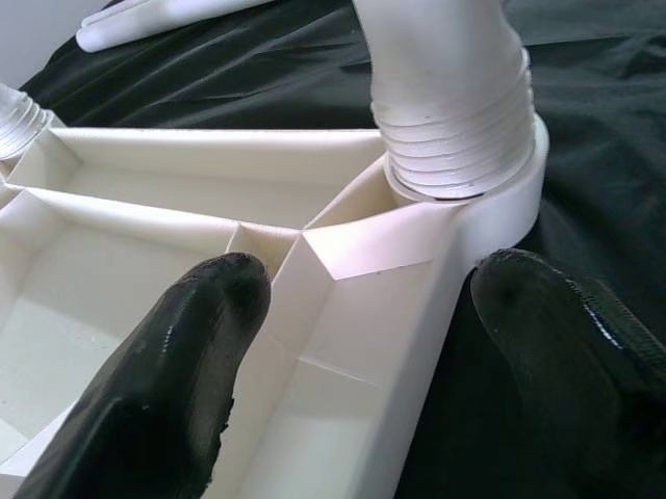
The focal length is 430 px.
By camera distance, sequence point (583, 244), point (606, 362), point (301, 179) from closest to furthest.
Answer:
point (606, 362) < point (583, 244) < point (301, 179)

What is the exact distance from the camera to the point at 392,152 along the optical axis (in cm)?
14.6

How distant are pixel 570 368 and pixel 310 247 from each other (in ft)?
0.34

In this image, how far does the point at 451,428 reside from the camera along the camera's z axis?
13.1cm

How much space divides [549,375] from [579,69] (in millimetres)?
181

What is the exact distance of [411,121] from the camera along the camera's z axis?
128 millimetres

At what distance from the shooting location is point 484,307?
100mm

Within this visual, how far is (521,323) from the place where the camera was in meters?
0.08

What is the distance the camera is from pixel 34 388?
209 millimetres

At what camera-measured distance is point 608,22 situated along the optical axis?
20.9 centimetres

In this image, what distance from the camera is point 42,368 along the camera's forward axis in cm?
21.6

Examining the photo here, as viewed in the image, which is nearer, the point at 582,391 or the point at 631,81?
the point at 582,391

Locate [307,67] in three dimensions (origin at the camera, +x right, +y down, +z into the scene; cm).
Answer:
(-1.8, -12.1, 27.8)

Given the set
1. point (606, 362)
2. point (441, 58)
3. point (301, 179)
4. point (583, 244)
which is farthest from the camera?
point (301, 179)

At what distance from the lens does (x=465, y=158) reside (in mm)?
132

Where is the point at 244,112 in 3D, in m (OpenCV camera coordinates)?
(-0.059, -0.088, 0.272)

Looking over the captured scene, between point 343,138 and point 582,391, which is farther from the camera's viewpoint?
point 343,138

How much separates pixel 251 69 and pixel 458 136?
222 millimetres

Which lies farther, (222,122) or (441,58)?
(222,122)

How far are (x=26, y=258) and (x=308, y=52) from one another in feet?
0.76

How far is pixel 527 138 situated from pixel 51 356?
0.24 metres

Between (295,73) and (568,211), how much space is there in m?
0.19

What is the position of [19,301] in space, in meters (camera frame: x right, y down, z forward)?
(-0.195, 0.032, 0.259)
